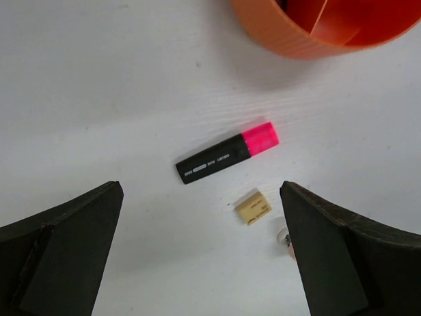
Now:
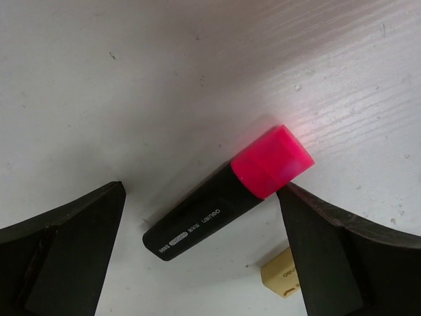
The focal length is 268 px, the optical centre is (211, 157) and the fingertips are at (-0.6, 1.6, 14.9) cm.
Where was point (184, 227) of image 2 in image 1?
[206, 161]
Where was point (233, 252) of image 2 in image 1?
[223, 192]
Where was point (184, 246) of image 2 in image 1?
[200, 175]
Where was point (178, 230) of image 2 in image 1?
[201, 162]
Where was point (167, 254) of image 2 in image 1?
[188, 178]
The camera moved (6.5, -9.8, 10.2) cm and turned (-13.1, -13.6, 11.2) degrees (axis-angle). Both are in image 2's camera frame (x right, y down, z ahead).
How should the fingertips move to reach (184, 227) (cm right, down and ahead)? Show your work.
Match in image 1: (206, 161)
Lens distortion: small
With the camera's turn undone = (206, 161) rotated by (13.1, 13.6, -11.2) degrees = (266, 93)
Disparity in y = 93 − 227 = -134 px
Pixels from centre = 93 − 157 = -64 px
Depth = (focal length × move down − pixels from centre × move ahead) / disparity = (268 × (-9.8) − (-64) × 10.2) / (-134) = (-2626.4 − (-652.8)) / (-134) = -1973.6 / (-134) = 14.7 cm
Right of the camera = (x − centre x) × depth / focal length = (184 − 211) × 14.7 / 268 = -1.5 cm
Down from the camera = (y − centre y) × depth / focal length = (227 − 157) × 14.7 / 268 = 3.8 cm
Offset = (right, down, depth) − fingertips = (-1.5, 3.8, 14.7) − (-0.6, 1.6, 14.9) = (-0.9, 2.2, -0.2) cm
Would the fingertips close on that exact spot? maybe
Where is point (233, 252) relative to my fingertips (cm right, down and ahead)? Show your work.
Match in image 1: (223, 192)
Lens distortion: small
With the camera's turn undone = (223, 192) rotated by (13.1, 13.6, -11.2) degrees = (289, 121)
Disparity in y = 121 − 252 = -131 px
Pixels from centre = 121 − 157 = -36 px
Depth = (focal length × move down − pixels from centre × move ahead) / disparity = (268 × (-9.8) − (-36) × 10.2) / (-131) = (-2626.4 − (-367.2)) / (-131) = -2259.2 / (-131) = 17.2 cm
Right of the camera = (x − centre x) × depth / focal length = (233 − 211) × 17.2 / 268 = 1.4 cm
Down from the camera = (y − centre y) × depth / focal length = (252 − 157) × 17.2 / 268 = 6.1 cm
Offset = (right, down, depth) − fingertips = (1.4, 6.1, 17.2) − (-0.6, 1.6, 14.9) = (2.0, 4.5, 2.3) cm
Would the fingertips close on that exact spot? no
